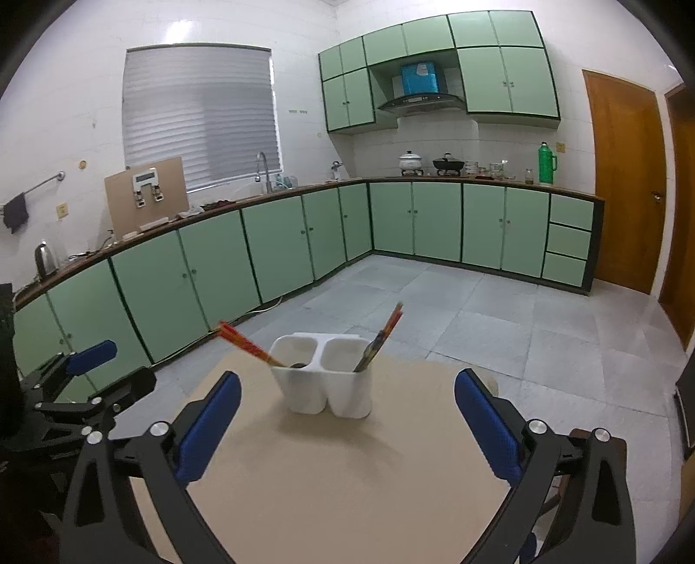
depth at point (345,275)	2.3m
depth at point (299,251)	2.0m
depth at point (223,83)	1.5m
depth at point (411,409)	0.4m
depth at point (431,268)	2.3m
